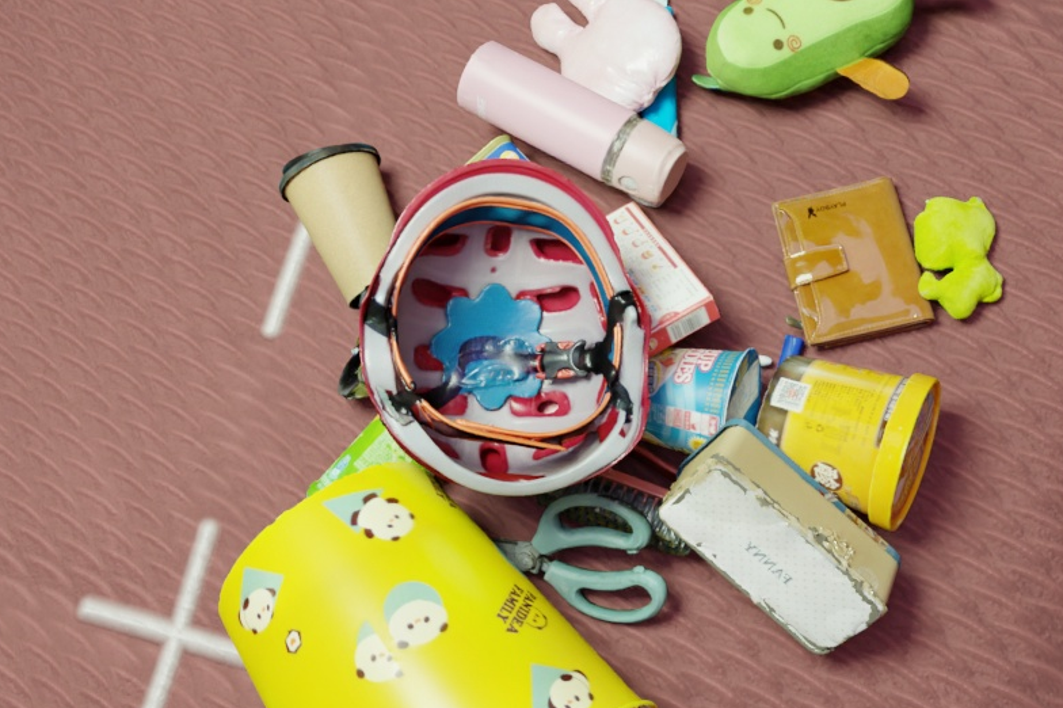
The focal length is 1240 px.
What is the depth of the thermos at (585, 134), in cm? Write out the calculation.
Opposite edges: (465, 66), (679, 181)
Physical size across the view: about 20.9 cm
Apparent size = sqrt((679 - 465)^2 + (181 - 66)^2) = 243 px
Depth = focal length * physical size / apparent size = 1240 * 20.9 / 243 = 106.7 cm
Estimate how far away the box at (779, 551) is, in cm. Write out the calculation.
Opposite edges: (689, 457), (877, 620)
Physical size across the view: about 18.1 cm
Apparent size = sqrt((877 - 689)^2 + (620 - 457)^2) = 249 px
Depth = focal length * physical size / apparent size = 1240 * 18.1 / 249 = 90.1 cm
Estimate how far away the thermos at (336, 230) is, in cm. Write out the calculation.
Opposite edges: (291, 160), (368, 286)
Physical size across the view: about 12.9 cm
Apparent size = sqrt((368 - 291)^2 + (286 - 160)^2) = 148 px
Depth = focal length * physical size / apparent size = 1240 * 12.9 / 148 = 108.1 cm
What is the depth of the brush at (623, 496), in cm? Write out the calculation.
Opposite edges: (538, 500), (681, 538)
Physical size across the view: about 11.7 cm
Apparent size = sqrt((681 - 538)^2 + (538 - 500)^2) = 148 px
Depth = focal length * physical size / apparent size = 1240 * 11.7 / 148 = 98.0 cm
